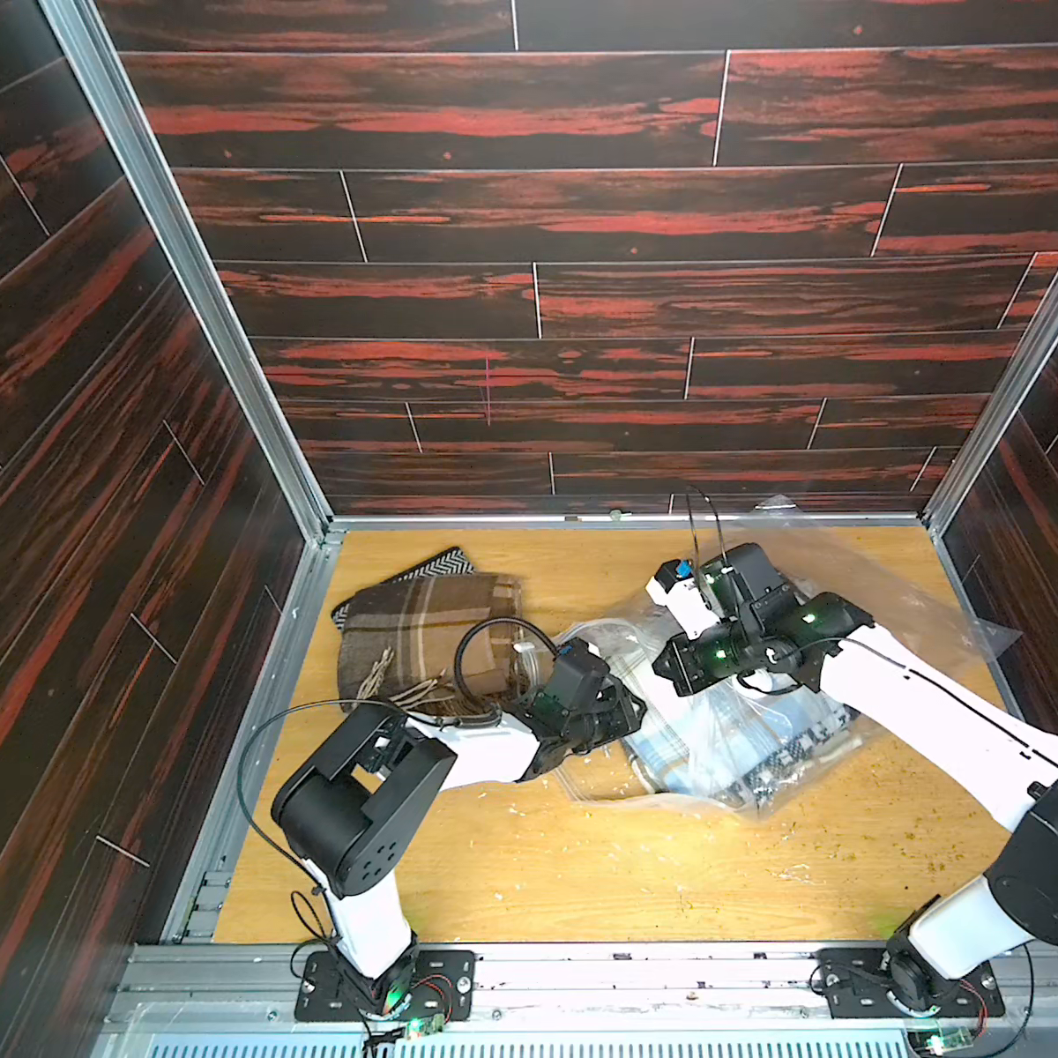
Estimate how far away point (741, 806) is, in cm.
74.0
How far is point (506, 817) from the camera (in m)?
0.89
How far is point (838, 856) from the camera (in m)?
0.85
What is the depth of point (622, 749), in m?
0.93
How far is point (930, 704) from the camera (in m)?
0.50
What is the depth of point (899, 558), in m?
1.17
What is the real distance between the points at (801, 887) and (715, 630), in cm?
37.1
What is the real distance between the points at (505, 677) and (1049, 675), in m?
0.81
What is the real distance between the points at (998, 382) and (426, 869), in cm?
111.7
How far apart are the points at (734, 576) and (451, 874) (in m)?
0.55
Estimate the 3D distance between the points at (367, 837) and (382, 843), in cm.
1.3
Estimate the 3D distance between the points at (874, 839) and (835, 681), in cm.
43.8
